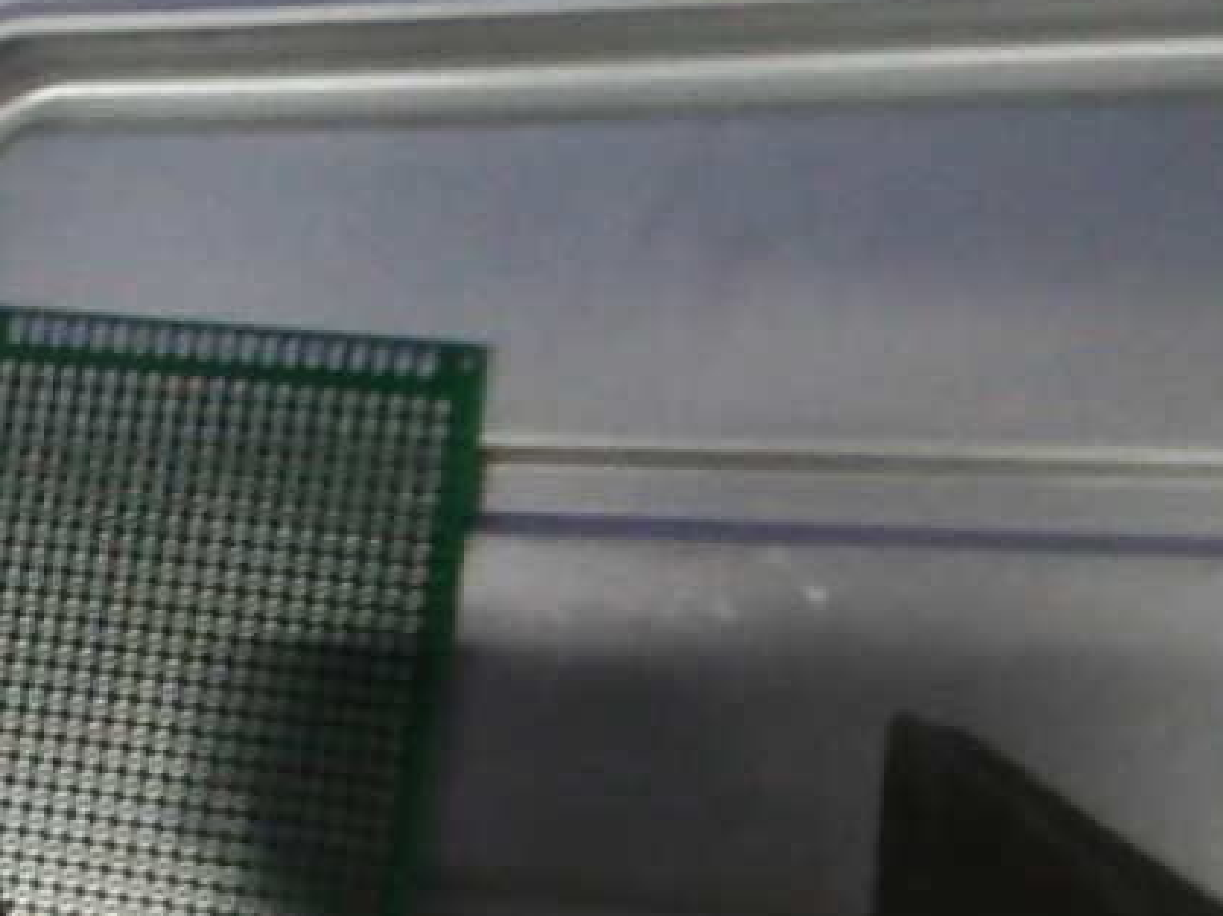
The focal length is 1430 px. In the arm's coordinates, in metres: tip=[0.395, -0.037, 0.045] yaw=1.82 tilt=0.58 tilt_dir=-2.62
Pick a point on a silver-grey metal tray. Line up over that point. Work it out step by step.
Silver-grey metal tray: at (906, 301)
Where the gripper would land: (502, 830)
Gap right in the picture ≈ 0.044 m
Gap up in the picture ≈ 0.053 m
Picture right, in the arm's axes = (cos(yaw), sin(yaw)) = (cos(1.82), sin(1.82)) = (-0.247, 0.969)
Picture up, in the arm's axes = (-sin(yaw), cos(yaw)) = (-0.969, -0.247)
Move = gap right × picture right + gap up × picture up = 0.044 × (-0.247, 0.969) + 0.053 × (-0.969, -0.247) = (-0.062, 0.030) m
Target = tip + move = (0.395, -0.037) + (-0.062, 0.030) = (0.333, -0.007) m
Length of the move = √((-0.062)² + 0.030²) = 0.069 m
Lined up before moving (within 0.02 m)? 0.069 ≥ 0.02, so no
